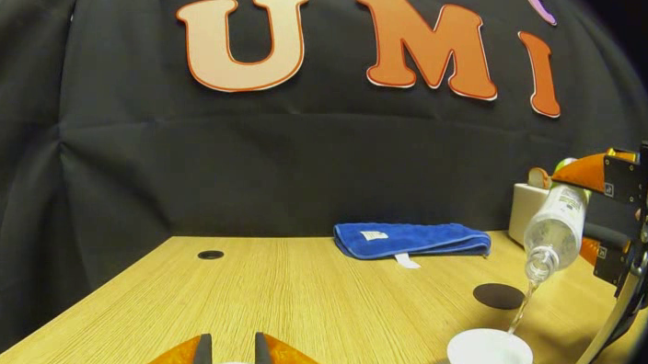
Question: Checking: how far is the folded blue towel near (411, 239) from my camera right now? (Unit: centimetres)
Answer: roughly 63.8 centimetres

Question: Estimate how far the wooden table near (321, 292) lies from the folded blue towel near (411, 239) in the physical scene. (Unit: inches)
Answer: roughly 11.8 inches

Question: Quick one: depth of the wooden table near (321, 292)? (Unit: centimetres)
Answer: roughly 42.2 centimetres

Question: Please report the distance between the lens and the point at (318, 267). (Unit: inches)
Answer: roughly 21.2 inches

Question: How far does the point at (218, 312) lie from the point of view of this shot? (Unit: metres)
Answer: roughly 0.323 metres

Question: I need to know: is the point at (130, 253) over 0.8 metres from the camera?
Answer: no

